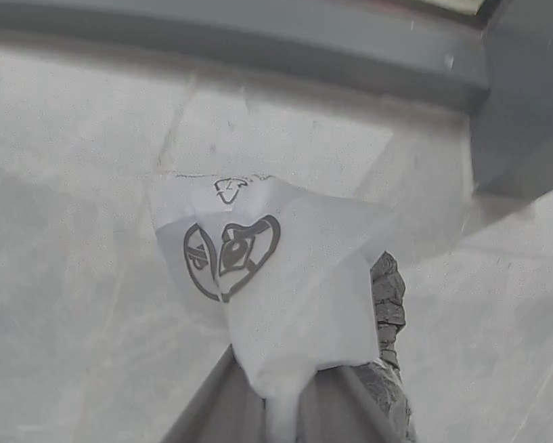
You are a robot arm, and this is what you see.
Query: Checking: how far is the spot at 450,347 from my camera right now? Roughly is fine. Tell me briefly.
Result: It's 25 cm away.
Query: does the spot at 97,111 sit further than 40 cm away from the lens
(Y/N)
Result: N.
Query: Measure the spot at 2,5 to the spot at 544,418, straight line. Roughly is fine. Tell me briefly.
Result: They're about 62 cm apart.
